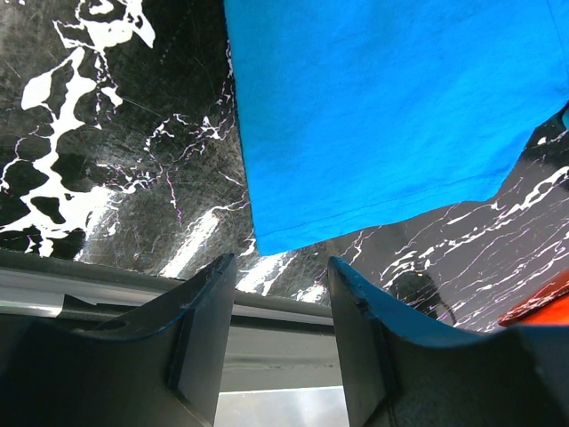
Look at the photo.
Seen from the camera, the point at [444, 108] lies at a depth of 171 mm.
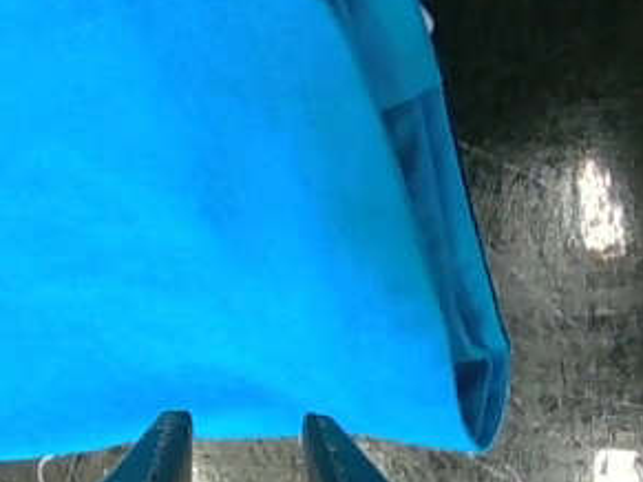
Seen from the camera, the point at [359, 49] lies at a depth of 141 mm.
